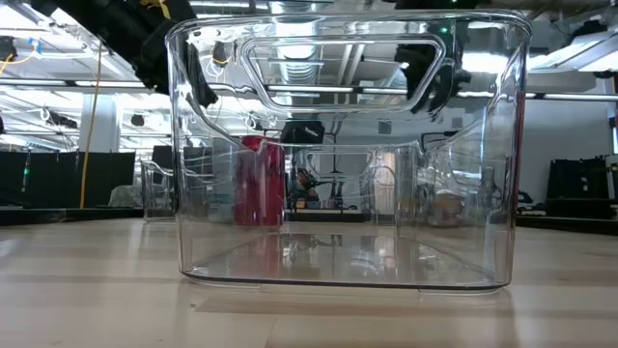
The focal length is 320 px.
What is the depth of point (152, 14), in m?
0.389
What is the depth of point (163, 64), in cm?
36.9
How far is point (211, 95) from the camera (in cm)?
42.3
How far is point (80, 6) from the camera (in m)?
0.357
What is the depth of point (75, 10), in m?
0.360
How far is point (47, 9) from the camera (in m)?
0.364
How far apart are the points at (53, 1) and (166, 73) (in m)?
0.144
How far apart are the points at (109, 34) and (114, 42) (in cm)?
1.0
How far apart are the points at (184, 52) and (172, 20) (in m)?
0.051
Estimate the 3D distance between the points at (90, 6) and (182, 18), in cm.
9.9
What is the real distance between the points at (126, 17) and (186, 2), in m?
0.077
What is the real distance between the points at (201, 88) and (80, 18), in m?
0.150
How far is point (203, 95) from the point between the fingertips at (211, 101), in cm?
3.7
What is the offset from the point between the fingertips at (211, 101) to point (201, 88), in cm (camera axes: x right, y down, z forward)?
-0.1, -0.8, -4.1
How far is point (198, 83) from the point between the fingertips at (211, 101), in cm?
4.7
